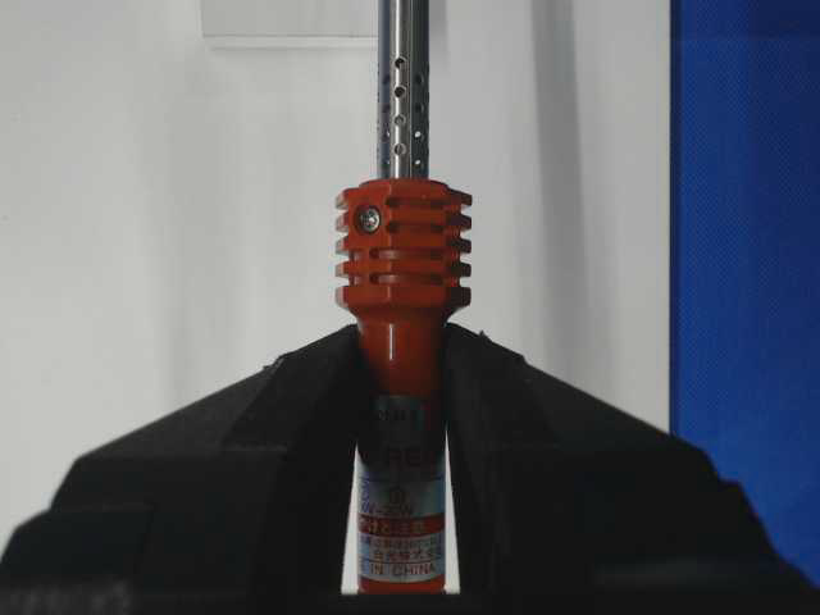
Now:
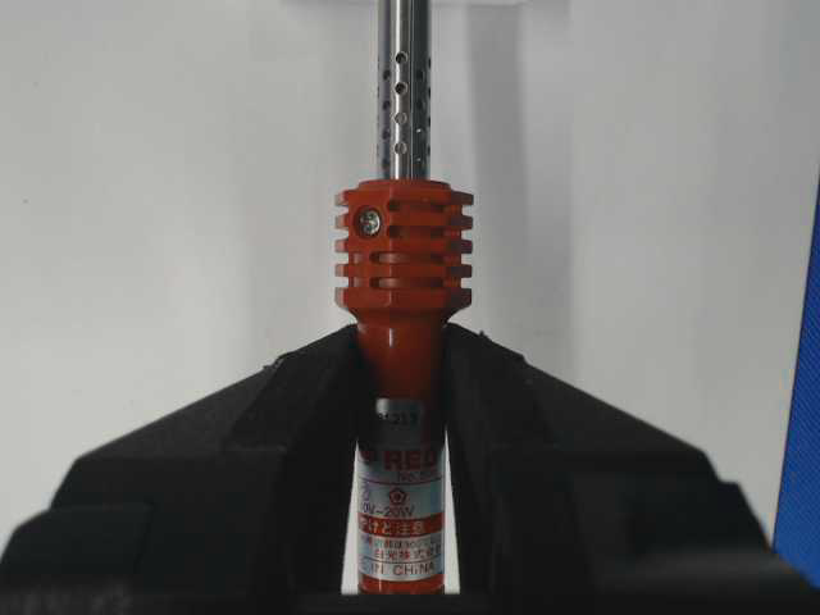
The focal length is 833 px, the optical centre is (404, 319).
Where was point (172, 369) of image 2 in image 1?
[131, 358]
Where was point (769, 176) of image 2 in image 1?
[627, 181]
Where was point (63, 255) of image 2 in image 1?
[37, 262]
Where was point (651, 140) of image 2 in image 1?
[525, 153]
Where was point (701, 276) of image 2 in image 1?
[579, 266]
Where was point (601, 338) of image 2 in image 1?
[499, 322]
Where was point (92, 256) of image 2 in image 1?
[62, 263]
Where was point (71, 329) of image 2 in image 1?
[44, 326]
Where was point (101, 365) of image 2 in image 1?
[70, 357]
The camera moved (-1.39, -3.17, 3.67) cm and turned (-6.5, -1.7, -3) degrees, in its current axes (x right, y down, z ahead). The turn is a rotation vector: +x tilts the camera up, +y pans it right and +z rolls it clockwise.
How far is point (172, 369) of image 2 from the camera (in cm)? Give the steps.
Match in image 1: (131, 358)
Lens distortion: small
Corrected for the turn = (131, 358) rotated by (6.5, 1.7, 3) degrees = (158, 250)
Shift in y = 250 - 369 = -119 px
Pixels from centre = 250 - 319 = -69 px
Depth = (focal length * move down - pixels from centre * move ahead) / shift = (833 * (-3.17) - (-69) * 3.67) / (-119) = (-2640.61 - (-253.23)) / (-119) = -2387.38 / (-119) = 20.1 cm
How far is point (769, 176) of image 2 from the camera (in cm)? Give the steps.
Match in image 1: (627, 181)
Lens distortion: small
Corrected for the turn = (627, 181) rotated by (6.5, 1.7, 3) degrees = (669, 93)
Shift in x = 669 - 769 = -100 px
Pixels from centre = 669 - 404 = 265 px
Depth = (focal length * move right - pixels from centre * move ahead) / shift = (833 * (-1.39) - 265 * 3.67) / (-100) = (-1157.87 - 972.55) / (-100) = -2130.42 / (-100) = 21.3 cm
